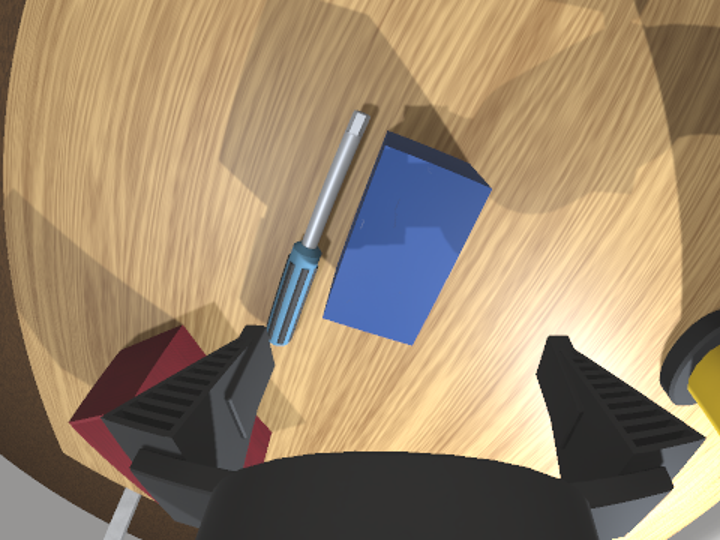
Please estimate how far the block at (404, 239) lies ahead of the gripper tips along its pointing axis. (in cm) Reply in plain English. The forward offset of the block at (404, 239) from the gripper's fingertips along the tool axis is 5.4 cm.
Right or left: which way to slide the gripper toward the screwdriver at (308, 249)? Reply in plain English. In the photo, the screwdriver at (308, 249) is found to the left of the gripper.
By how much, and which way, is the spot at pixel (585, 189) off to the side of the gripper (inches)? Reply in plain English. The horizontal offset in the image from the tool tip to the spot at pixel (585, 189) is 3.7 in to the right.
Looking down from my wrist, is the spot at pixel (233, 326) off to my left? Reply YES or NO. YES
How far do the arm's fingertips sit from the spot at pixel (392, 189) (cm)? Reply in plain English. From the fingertips, the distance to the spot at pixel (392, 189) comes to 6.2 cm.
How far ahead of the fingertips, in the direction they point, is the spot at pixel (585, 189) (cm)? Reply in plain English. The approach-axis offset between the TCP and the spot at pixel (585, 189) is 10.4 cm.
